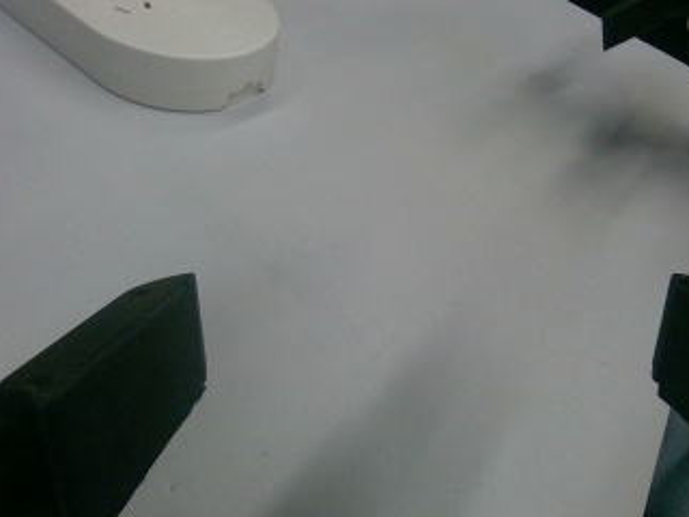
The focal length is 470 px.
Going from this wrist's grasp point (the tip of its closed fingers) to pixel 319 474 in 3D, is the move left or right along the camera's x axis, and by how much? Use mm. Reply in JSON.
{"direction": "left", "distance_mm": 27}

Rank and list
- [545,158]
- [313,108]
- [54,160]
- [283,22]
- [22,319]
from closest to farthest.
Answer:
[22,319]
[54,160]
[313,108]
[545,158]
[283,22]

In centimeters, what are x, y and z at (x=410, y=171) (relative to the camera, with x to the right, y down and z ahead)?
(3.6, -4.8, 25.5)

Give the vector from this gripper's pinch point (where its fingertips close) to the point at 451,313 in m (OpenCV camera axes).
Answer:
(0.027, 0.017, 0.090)

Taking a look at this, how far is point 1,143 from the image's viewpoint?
0.206 metres

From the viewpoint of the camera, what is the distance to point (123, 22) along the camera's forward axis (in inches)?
8.76

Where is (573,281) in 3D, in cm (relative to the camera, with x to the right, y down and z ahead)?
(11.8, 1.2, 23.1)

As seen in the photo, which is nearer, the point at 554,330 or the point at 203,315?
the point at 203,315

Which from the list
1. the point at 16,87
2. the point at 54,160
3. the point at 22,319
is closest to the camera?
the point at 22,319

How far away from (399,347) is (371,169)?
104mm

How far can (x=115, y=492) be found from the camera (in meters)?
0.067

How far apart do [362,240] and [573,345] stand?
0.356 feet

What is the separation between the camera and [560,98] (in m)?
0.350

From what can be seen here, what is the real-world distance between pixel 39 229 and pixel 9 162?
3.8 cm

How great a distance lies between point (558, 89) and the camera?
0.358 metres

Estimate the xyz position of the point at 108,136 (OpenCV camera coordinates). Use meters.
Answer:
(-0.106, -0.055, 0.221)

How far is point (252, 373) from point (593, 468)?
0.134 meters

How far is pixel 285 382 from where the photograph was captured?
168mm

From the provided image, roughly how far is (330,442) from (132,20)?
0.680 feet

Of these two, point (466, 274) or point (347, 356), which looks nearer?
point (347, 356)

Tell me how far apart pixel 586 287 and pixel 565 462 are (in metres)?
0.096

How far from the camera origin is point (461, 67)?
341 millimetres

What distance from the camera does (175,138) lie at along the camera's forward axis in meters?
0.230

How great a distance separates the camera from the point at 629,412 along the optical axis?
0.621 ft

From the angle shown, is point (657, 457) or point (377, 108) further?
point (377, 108)

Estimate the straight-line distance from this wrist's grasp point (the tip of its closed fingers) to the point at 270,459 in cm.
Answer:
8.2

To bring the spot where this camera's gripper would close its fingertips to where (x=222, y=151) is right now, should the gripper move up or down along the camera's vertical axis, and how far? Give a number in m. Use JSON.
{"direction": "up", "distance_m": 0.059}
